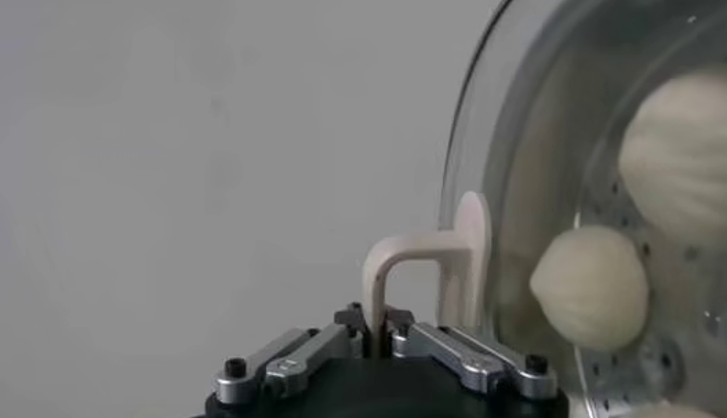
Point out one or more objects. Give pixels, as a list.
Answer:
- lid (509,157)

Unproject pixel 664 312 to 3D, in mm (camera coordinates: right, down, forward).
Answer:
(164, 56, 251)

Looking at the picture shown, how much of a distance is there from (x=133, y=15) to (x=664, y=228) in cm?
50.4

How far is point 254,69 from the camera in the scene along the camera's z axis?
47.3cm

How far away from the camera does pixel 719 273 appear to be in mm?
217

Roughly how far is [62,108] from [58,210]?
114 mm

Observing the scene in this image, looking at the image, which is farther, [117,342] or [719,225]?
[117,342]

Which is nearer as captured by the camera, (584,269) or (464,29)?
(584,269)

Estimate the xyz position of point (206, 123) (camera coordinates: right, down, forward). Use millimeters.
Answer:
(-170, -92, 482)

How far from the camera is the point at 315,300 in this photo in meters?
0.514

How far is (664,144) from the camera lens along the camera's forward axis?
0.621 feet

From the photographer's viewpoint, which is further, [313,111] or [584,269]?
[313,111]

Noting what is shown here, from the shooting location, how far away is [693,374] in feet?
0.760

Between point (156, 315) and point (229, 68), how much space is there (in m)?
0.290

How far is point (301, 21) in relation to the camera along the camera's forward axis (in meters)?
0.464

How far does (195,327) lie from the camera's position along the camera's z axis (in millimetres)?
514

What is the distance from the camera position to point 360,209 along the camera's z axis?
0.502 meters

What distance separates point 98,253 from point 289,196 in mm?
228
